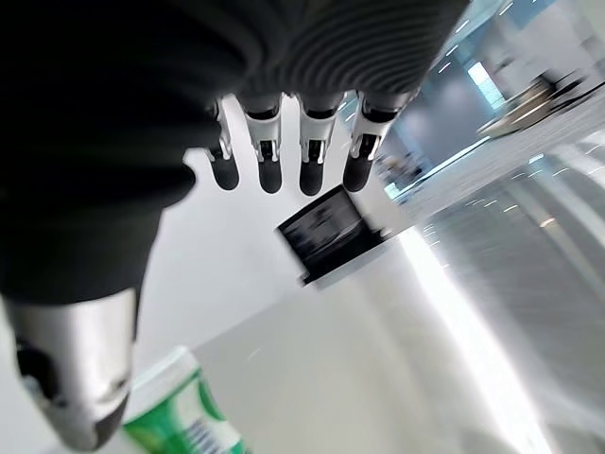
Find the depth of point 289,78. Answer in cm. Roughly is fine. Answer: 7 cm
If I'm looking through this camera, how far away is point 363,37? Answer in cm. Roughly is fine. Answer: 6 cm
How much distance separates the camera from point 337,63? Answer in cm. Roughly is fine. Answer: 7 cm
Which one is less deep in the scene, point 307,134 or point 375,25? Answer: point 375,25
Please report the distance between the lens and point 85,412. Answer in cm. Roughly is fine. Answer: 7 cm
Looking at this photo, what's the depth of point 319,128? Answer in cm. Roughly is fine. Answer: 15 cm
